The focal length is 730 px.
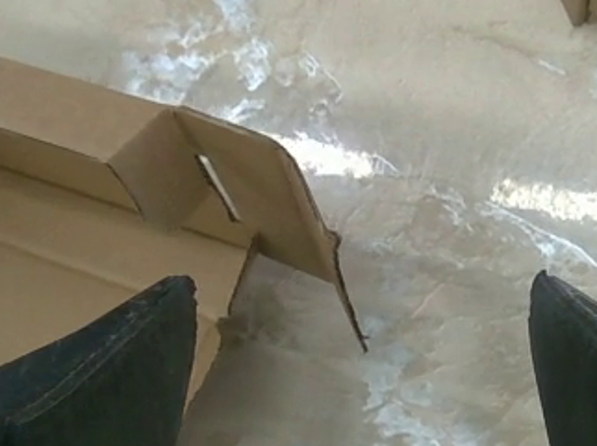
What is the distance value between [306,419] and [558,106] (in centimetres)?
14.4

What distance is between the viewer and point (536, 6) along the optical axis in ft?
0.842

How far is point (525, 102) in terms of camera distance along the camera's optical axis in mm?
254

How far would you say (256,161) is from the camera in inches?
6.64

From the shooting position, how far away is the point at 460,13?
0.873 ft

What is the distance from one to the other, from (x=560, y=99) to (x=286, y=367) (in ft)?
0.456

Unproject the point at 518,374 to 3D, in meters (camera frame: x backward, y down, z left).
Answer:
(-0.244, 0.052, -0.075)

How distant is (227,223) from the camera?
219 mm

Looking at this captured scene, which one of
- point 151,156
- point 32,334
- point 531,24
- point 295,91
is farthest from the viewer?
point 295,91

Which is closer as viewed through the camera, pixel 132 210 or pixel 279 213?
pixel 279 213

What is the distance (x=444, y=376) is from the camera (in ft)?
0.828

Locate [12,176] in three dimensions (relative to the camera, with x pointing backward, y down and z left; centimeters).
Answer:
(-25.6, -1.6, 9.7)

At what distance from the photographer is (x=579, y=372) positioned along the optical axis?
4.43 inches

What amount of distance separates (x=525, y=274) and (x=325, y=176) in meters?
0.082

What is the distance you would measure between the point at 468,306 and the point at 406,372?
3.2cm

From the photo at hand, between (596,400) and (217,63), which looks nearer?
(596,400)

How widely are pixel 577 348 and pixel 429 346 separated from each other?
14.4 cm

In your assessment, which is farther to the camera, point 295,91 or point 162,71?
point 162,71

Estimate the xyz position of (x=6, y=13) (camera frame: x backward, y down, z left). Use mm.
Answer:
(-339, -95, 131)

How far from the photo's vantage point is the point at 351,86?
277 mm

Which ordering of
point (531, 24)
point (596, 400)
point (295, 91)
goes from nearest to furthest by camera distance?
point (596, 400)
point (531, 24)
point (295, 91)

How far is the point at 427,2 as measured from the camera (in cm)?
27.1

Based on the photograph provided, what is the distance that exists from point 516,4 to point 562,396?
0.180 m
